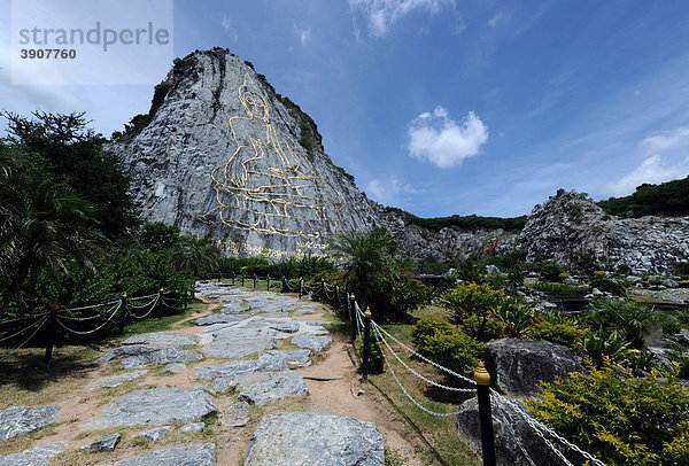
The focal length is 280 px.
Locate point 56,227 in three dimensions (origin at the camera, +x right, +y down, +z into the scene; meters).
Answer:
(-5.20, -0.09, 5.03)

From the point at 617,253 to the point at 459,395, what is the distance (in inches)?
1984

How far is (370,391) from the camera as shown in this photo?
4914 millimetres

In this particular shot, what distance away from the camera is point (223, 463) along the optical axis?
9.95ft

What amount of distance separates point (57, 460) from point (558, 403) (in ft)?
16.7

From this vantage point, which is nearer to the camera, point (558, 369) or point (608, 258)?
point (558, 369)

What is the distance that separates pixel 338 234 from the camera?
9039 millimetres

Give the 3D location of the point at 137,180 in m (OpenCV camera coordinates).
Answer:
(-26.53, -6.69, 35.59)

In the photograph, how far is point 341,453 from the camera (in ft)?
9.82

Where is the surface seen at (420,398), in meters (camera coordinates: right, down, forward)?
(1.27, 2.75, 4.61)

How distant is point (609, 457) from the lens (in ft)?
7.23

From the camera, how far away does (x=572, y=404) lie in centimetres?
266

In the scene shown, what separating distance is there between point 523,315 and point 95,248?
10192 millimetres

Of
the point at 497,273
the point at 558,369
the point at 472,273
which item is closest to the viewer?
the point at 558,369

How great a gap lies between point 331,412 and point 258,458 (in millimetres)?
1469

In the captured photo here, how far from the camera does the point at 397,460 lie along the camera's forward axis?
10.3 ft

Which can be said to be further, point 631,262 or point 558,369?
point 631,262

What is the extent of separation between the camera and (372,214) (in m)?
62.1

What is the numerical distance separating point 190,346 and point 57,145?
18.7 meters

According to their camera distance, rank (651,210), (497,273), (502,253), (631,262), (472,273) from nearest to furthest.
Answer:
(472,273) → (497,273) → (631,262) → (651,210) → (502,253)

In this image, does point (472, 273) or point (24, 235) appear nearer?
point (24, 235)

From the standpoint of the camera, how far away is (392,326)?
9.39 m

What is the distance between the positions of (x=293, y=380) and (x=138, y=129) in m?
61.8
